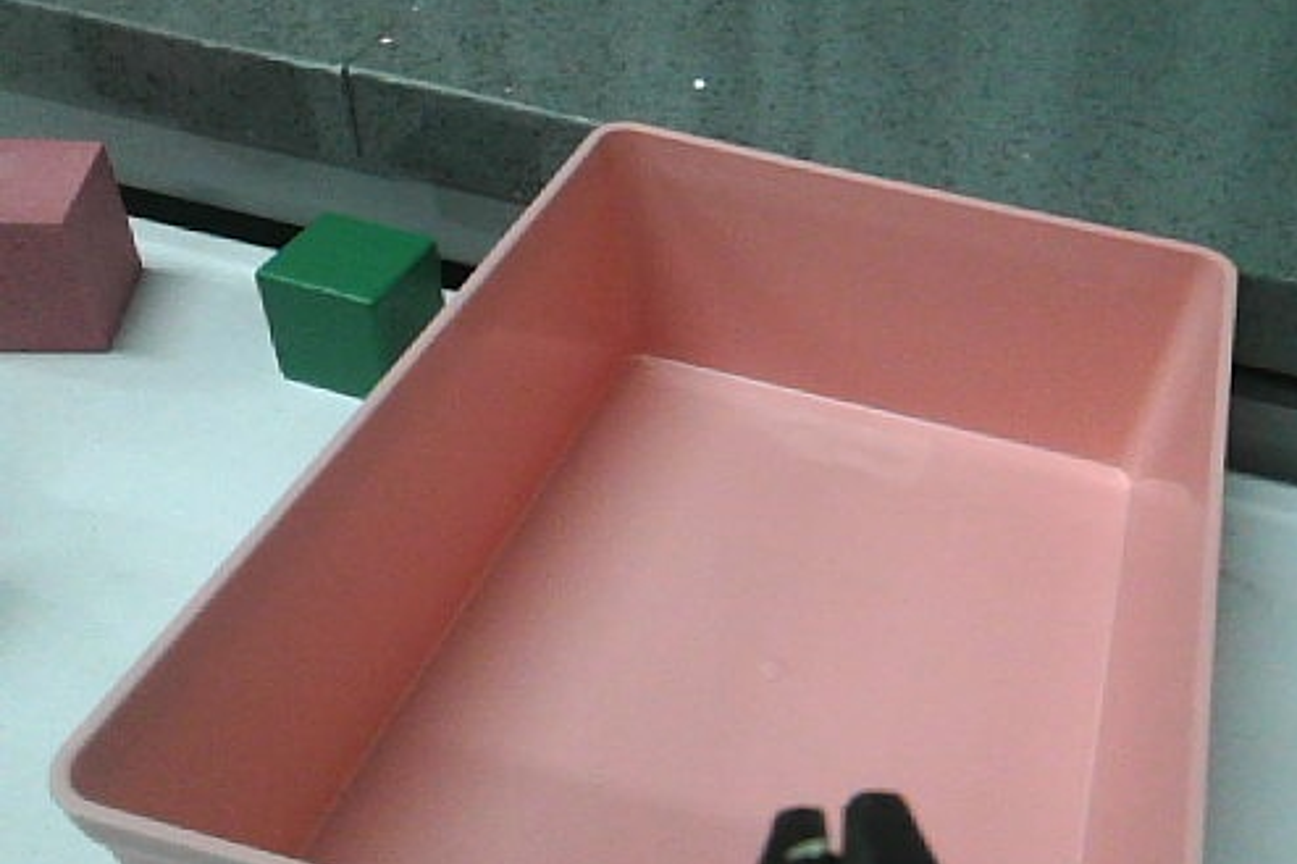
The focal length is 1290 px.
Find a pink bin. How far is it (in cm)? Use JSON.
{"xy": [791, 484], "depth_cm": 50.5}
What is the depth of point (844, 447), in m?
0.524
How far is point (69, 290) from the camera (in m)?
0.502
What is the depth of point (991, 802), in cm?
41.0
